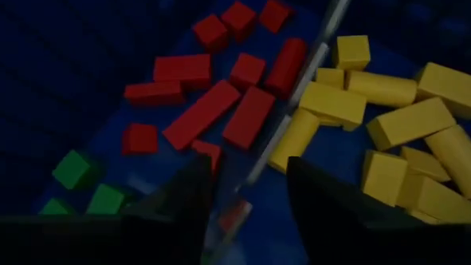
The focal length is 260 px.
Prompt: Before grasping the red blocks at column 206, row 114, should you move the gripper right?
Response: no

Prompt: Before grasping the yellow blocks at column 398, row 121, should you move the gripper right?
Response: yes

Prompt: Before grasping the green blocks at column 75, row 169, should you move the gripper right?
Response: no

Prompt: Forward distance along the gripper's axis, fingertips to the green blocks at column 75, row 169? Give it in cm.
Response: ~13.2 centimeters

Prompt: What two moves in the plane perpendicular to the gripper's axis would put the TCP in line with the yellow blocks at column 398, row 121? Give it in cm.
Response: right: 14.9 centimeters and down: 2.6 centimeters

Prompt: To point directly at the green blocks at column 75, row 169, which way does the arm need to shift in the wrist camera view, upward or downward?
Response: down

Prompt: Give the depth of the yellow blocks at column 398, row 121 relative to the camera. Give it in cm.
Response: ~23.5 centimeters

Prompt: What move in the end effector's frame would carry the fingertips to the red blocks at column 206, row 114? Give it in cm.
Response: left: 3.0 centimeters, down: 3.3 centimeters and forward: 16.2 centimeters

